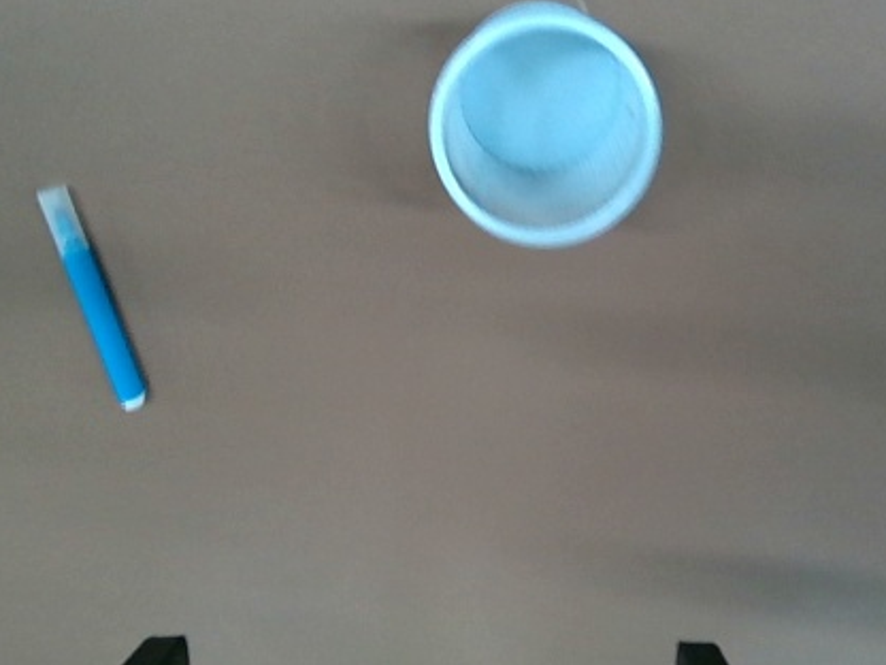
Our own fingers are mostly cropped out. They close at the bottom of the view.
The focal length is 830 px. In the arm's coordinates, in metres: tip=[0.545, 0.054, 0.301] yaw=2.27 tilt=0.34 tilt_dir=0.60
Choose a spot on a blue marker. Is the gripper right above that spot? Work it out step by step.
Blue marker: at (88, 282)
Spot straight below the gripper: (489, 218)
Gap right in the image ≈ -0.222 m
Gap up in the image ≈ -0.033 m
Image right, in the arm's axes = (cos(yaw), sin(yaw)) = (cos(2.27), sin(2.27)) = (-0.644, 0.765)
Image up, in the arm's axes = (-sin(yaw), cos(yaw)) = (-0.765, -0.644)
Move = gap right * image right + gap up * image up = -0.222 * (-0.644, 0.765) + (-0.033) * (-0.765, -0.644) = (0.168, -0.149) m
New position = tip + move = (0.545, 0.054) + (0.168, -0.149) = (0.713, -0.095) m
Distance to move = sqrt(0.168^2 + (-0.149)^2) = 0.225 m
Lined up (within 0.02 m)? 0.225 >= 0.02, so no
